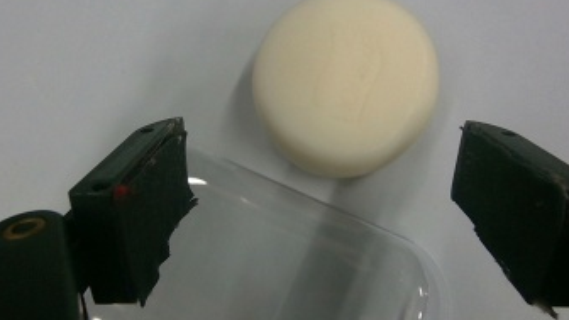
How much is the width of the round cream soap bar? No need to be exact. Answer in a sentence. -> The width of the round cream soap bar is 62 millimeters.
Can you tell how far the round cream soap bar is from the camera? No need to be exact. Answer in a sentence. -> The round cream soap bar lies at roughly 123 millimeters from the camera.
